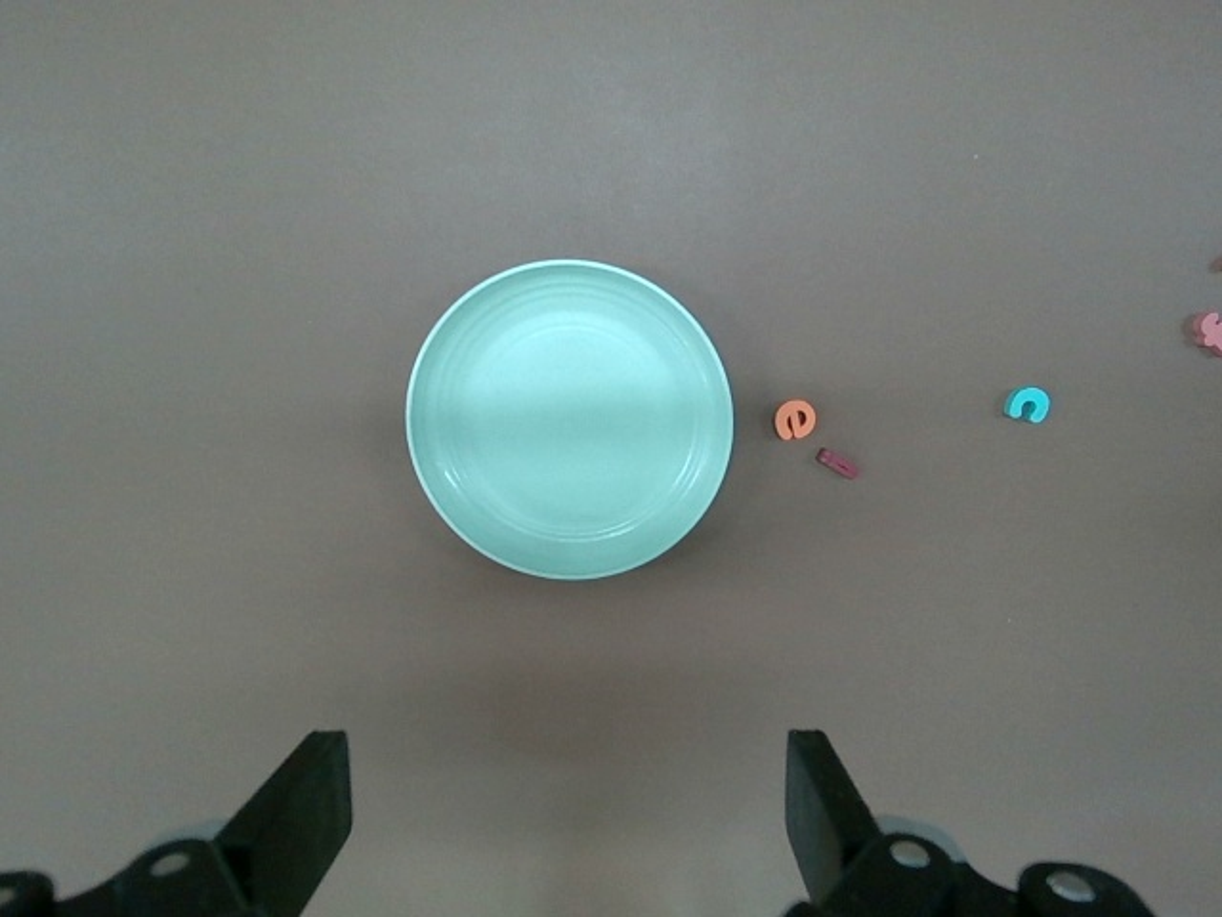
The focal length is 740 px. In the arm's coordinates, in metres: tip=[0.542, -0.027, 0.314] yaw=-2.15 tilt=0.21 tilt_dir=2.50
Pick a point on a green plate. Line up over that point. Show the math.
Green plate: pixel (569, 411)
Where the gripper would land: (605, 419)
Gap right in the picture ≈ -0.022 m
Gap up in the picture ≈ 0.005 m
Picture right, in the arm's axes = (cos(yaw), sin(yaw)) = (cos(-2.15), sin(-2.15)) = (-0.547, -0.837)
Picture up, in the arm's axes = (-sin(yaw), cos(yaw)) = (0.837, -0.547)
Move = gap right · picture right + gap up · picture up = -0.022 · (-0.547, -0.837) + 0.005 · (0.837, -0.547) = (0.016, 0.016) m
New position = tip + move = (0.542, -0.027) + (0.016, 0.016) = (0.558, -0.011) m
Length of the move = √(0.016² + 0.016²) = 0.023 m
Already lined up (within 0.02 m)? 0.023 ≥ 0.02, so no
